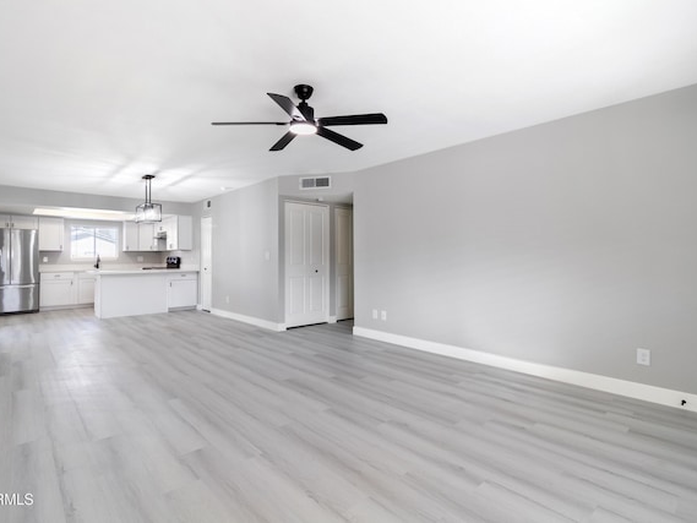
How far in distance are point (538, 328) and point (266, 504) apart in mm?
3073

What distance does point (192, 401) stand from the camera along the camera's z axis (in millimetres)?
2969

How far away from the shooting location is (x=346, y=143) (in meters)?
3.28

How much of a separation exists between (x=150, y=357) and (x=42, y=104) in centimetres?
277

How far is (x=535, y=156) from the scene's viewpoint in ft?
12.3

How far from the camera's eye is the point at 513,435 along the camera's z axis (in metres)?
2.48

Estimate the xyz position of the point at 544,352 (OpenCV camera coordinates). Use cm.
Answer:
(194, 90, 368)

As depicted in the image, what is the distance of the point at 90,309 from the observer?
8330 mm

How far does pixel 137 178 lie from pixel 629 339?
671cm

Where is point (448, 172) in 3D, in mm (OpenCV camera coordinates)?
(1204, -1077, 4433)

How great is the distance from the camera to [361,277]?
18.0ft

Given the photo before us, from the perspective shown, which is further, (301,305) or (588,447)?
(301,305)

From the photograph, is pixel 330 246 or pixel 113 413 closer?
pixel 113 413

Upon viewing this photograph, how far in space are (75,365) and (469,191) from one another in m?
4.79

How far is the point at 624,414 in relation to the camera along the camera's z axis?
284 cm

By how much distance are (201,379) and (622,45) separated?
13.8ft

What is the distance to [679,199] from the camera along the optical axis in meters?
2.99

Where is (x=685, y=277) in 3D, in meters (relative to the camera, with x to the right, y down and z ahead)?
(2.66, 0.13, 2.96)

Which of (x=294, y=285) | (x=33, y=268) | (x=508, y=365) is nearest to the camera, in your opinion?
(x=508, y=365)

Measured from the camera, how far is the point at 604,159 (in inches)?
131

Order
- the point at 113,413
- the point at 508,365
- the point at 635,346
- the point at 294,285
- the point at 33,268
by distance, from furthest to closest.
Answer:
the point at 33,268 → the point at 294,285 → the point at 508,365 → the point at 635,346 → the point at 113,413

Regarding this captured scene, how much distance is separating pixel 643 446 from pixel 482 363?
1.80 metres

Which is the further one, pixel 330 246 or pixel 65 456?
pixel 330 246
